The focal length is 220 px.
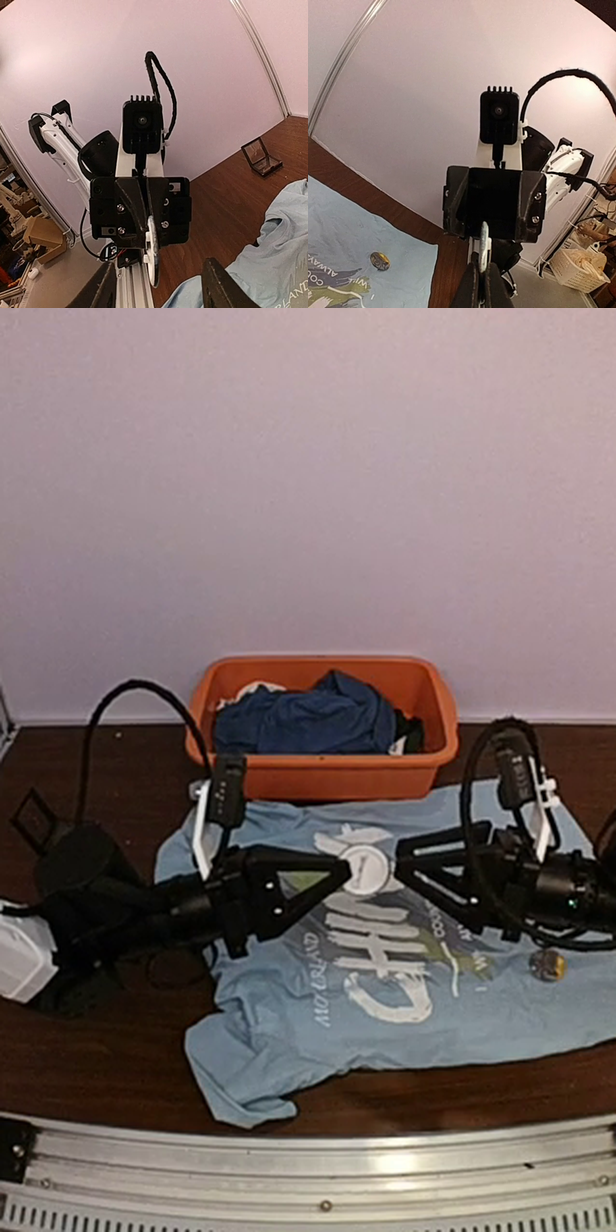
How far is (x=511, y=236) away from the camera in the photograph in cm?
18.7

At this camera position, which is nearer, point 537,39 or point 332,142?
point 537,39

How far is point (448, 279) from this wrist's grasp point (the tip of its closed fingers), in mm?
417

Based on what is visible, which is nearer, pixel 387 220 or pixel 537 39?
pixel 387 220

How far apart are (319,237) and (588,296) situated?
931mm

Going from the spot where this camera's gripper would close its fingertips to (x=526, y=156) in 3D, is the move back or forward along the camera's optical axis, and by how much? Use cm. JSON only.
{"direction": "forward", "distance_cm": 18.0}

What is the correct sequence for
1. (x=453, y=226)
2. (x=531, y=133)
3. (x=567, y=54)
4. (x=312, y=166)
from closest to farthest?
(x=453, y=226)
(x=531, y=133)
(x=312, y=166)
(x=567, y=54)

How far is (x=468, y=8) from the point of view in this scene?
0.634 m

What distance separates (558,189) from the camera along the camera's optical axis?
469mm

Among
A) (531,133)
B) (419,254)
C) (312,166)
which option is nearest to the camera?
(531,133)

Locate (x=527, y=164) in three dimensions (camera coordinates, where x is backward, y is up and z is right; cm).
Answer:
(-27.1, -1.4, 8.5)

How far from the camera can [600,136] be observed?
0.638 meters

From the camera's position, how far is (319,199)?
0.425 meters

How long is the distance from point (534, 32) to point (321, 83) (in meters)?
0.775

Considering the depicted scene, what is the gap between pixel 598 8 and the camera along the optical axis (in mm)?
1741

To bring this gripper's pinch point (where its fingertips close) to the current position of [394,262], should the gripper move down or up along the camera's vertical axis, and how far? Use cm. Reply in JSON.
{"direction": "down", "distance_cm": 16.7}

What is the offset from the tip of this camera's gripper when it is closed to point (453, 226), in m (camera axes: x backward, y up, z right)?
(-0.051, 0.007, -0.015)

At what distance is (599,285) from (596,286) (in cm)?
1.2

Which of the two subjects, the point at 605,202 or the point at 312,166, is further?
the point at 605,202

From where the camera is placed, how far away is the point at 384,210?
563mm

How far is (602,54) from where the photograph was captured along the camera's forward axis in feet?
1.988

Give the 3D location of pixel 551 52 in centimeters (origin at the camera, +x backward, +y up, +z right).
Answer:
(-62.7, 34.3, 29.4)

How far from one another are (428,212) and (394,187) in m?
0.143

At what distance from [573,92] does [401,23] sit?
64.2 centimetres

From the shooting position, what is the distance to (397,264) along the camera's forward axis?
398 mm

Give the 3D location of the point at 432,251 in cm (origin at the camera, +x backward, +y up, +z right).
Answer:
(-49.9, -24.1, -7.6)

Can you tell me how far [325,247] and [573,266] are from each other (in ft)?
2.463
